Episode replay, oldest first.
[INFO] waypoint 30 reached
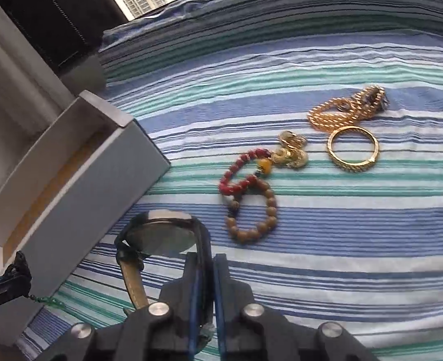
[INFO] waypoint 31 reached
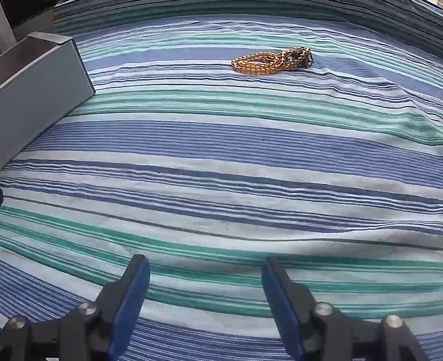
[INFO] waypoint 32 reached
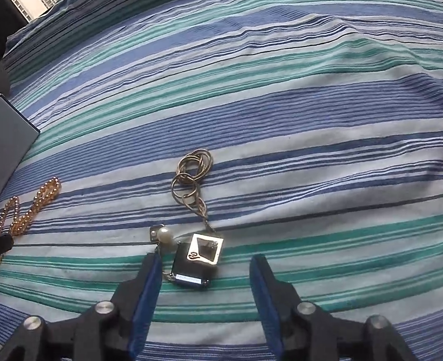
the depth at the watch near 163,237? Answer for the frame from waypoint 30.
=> 0.129 m.
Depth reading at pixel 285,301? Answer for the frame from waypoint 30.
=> 0.213 m.
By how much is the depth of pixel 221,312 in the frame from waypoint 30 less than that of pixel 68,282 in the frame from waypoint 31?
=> 0.095 m.
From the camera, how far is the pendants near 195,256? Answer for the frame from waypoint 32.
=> 0.157 m.
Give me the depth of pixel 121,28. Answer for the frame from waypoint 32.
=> 0.454 m.
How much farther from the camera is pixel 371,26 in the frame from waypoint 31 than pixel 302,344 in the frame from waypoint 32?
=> 0.397 m.
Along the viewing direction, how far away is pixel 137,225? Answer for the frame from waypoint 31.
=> 0.204 m.
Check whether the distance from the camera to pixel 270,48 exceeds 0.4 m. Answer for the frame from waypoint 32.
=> Nope.
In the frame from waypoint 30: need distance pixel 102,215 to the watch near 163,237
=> 0.245 m.
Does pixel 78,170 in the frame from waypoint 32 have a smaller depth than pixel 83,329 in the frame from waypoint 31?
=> Nope.
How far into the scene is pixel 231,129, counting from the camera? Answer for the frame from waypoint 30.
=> 0.375 m.
